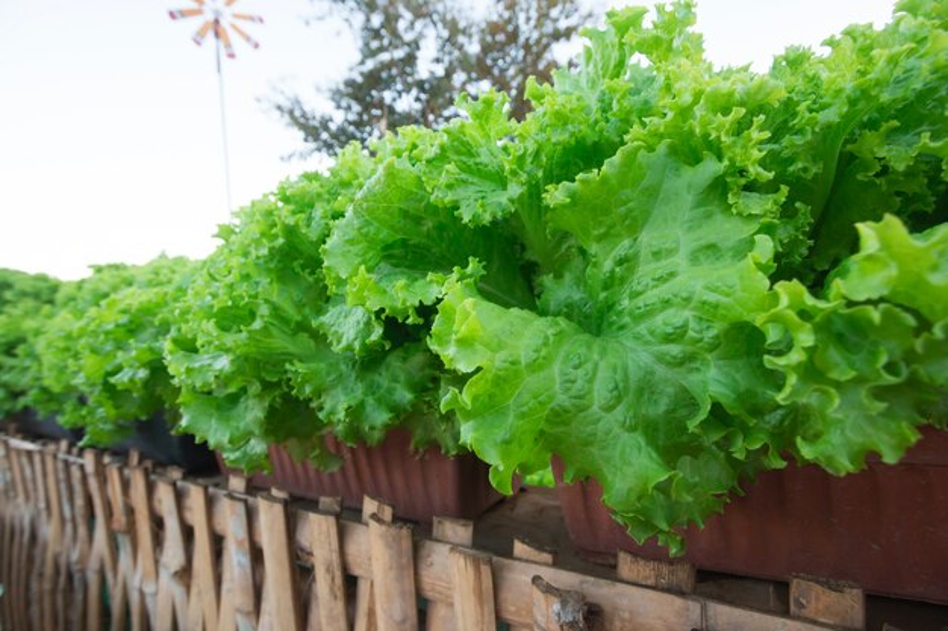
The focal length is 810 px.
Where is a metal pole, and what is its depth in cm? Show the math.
Location: (223, 114)
Edge pixels: (215, 20), (229, 212)
Size in the image = √((229 - 215)² + (212 - 20)²) = 193 px
Physical size ≈ 118.6 cm
Depth = focal length · physical size / size in the image = 810 · 118.6 / 193 = 497.8 cm
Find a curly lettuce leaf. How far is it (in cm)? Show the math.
Location: (627, 347)
Edge pixels: (579, 477), (709, 156)
Size in the image = √((709 - 579)² + (477 - 156)²) = 346 px
Physical size ≈ 22.5 cm
Depth = focal length · physical size / size in the image = 810 · 22.5 / 346 = 52.7 cm
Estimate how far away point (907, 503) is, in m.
0.539
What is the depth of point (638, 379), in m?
0.521
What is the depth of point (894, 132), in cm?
55.0
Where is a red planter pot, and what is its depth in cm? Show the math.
Location: (391, 478)
Edge pixels: (255, 475), (500, 497)
Size in the image = √((500 - 255)² + (497 - 475)²) = 246 px
Physical size ≈ 24.7 cm
Depth = focal length · physical size / size in the image = 810 · 24.7 / 246 = 81.3 cm
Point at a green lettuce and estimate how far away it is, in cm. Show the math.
Location: (296, 338)
Edge pixels: (259, 202), (332, 465)
Size in the image = √((332 - 259)² + (465 - 202)²) = 273 px
Physical size ≈ 26.1 cm
Depth = focal length · physical size / size in the image = 810 · 26.1 / 273 = 77.4 cm
